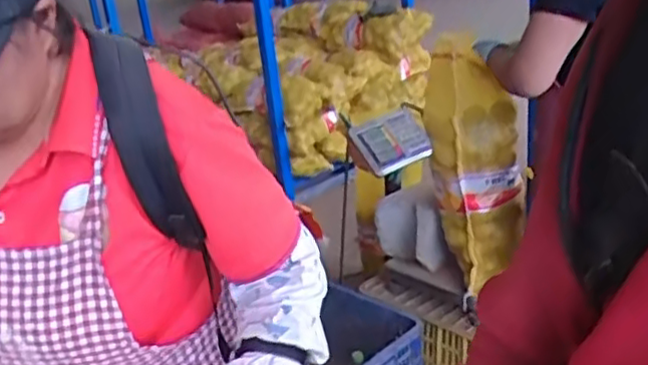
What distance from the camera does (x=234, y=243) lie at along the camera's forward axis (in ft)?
2.65

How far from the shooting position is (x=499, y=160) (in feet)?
5.92

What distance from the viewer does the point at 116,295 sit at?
735 mm

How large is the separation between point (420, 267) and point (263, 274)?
4.115 ft

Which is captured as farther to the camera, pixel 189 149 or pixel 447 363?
pixel 447 363

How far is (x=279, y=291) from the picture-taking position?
79.3 cm

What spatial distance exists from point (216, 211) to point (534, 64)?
0.87 meters

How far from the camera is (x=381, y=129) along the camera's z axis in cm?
210.7

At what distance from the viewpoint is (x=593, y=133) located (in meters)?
0.28

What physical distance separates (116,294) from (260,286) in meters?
0.16

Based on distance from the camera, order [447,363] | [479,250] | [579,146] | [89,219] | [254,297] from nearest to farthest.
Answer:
1. [579,146]
2. [89,219]
3. [254,297]
4. [479,250]
5. [447,363]

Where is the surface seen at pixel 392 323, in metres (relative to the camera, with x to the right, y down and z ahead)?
(0.214, 0.439, 2.148)

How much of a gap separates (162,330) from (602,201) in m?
0.63

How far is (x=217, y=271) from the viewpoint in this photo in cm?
85.6

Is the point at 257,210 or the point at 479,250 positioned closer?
the point at 257,210

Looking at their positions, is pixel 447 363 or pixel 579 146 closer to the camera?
pixel 579 146

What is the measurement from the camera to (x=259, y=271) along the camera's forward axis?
2.751 ft

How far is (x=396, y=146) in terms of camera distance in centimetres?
213.5

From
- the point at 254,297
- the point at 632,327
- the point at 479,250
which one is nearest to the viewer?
the point at 632,327

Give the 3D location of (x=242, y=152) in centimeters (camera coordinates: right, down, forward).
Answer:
(-9.7, -3.5, 81.9)

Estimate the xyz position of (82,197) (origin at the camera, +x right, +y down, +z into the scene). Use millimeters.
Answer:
(-254, 15, 727)

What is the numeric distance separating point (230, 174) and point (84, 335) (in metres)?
0.23

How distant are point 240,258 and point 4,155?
0.29 meters
